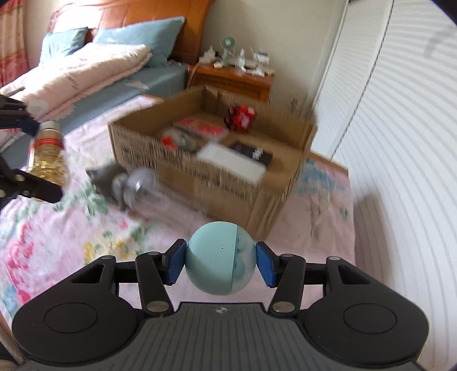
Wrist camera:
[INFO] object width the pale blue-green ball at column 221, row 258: 4.4 cm.
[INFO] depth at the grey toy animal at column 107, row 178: 23.6 cm.
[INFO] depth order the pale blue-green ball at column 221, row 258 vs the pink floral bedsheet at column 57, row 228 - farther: The pink floral bedsheet.
